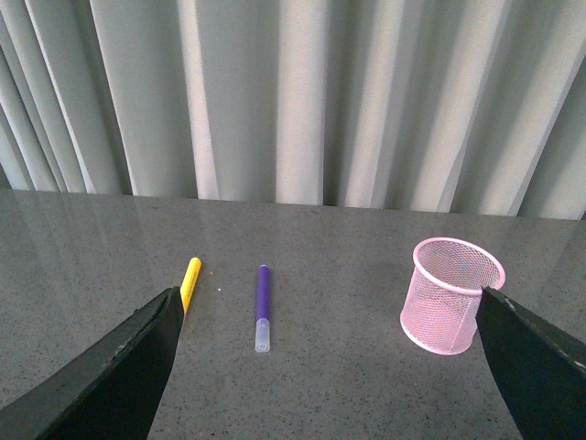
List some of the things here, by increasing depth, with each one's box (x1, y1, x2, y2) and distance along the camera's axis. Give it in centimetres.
- pink mesh cup: [400, 237, 505, 355]; 36.6 cm
- purple marker: [255, 265, 270, 353]; 44.5 cm
- gray curtain: [0, 0, 586, 219]; 56.5 cm

